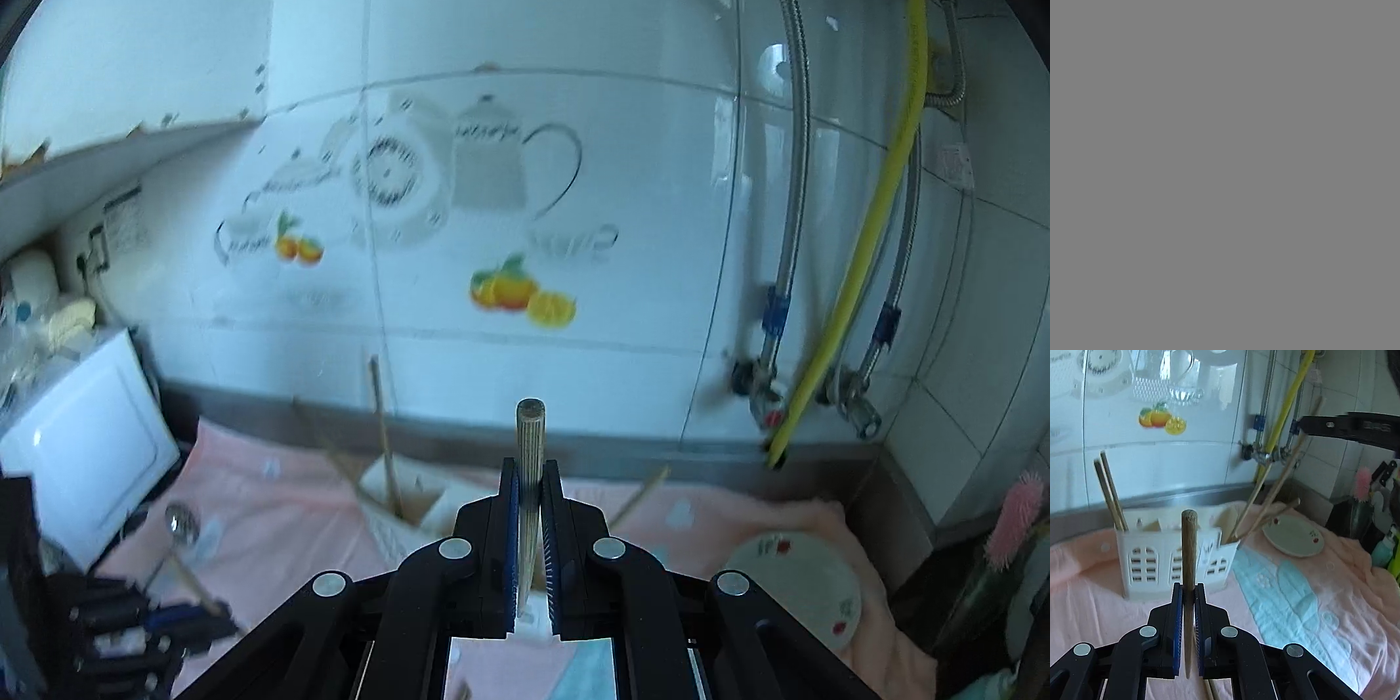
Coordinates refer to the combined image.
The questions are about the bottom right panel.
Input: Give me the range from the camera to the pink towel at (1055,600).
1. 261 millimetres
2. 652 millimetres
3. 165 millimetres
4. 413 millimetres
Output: 1
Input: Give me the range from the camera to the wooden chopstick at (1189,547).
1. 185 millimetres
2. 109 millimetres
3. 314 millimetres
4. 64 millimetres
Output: 2
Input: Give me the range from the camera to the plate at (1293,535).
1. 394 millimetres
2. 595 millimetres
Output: 2
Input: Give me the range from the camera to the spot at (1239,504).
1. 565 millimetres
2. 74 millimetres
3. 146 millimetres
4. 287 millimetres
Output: 1
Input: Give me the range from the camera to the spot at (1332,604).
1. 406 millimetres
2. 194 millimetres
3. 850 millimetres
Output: 1
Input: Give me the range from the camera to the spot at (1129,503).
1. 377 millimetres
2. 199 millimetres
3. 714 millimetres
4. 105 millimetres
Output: 1
